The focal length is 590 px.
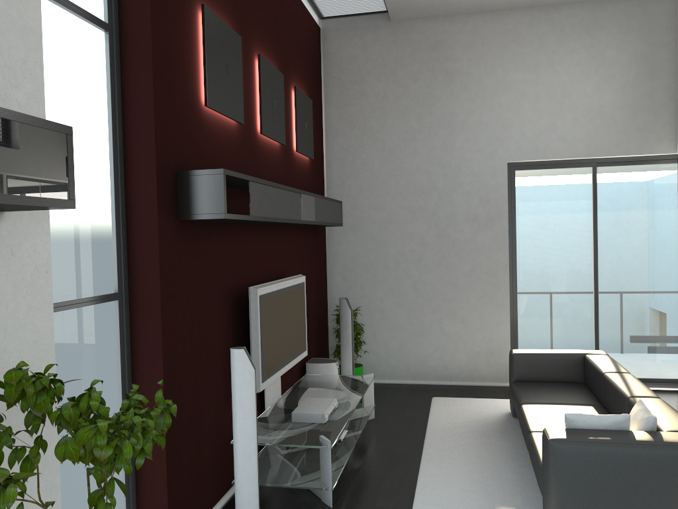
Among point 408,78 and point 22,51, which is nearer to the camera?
point 22,51

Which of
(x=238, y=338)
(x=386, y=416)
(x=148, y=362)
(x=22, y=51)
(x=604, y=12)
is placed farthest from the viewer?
(x=604, y=12)

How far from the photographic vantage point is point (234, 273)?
4458 millimetres

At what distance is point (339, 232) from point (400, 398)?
7.20 ft

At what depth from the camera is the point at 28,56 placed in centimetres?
236

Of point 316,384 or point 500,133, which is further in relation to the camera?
point 500,133

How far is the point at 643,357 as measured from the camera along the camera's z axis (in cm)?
691

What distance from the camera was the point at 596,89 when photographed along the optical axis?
6795mm

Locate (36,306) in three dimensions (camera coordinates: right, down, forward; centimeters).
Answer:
(-123, 21, 238)

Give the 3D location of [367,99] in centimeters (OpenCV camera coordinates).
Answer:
(36, -194, 734)

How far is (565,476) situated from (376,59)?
5.47 m

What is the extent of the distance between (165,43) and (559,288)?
17.7 ft

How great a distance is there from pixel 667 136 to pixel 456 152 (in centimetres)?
235

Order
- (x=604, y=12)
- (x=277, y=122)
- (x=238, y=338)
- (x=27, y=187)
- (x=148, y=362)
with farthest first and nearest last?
(x=604, y=12)
(x=277, y=122)
(x=238, y=338)
(x=148, y=362)
(x=27, y=187)

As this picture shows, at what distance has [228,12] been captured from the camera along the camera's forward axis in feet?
14.6

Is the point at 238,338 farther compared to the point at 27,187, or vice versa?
the point at 238,338

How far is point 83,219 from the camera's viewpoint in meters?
3.03

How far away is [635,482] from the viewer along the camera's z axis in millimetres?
3265

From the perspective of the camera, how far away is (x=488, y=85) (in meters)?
7.04

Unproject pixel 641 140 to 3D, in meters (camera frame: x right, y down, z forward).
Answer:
(3.47, -1.30, 6.72)

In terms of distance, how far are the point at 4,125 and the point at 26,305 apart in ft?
2.64

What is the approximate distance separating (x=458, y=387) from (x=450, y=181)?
98.5 inches

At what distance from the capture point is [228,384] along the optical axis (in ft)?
14.2
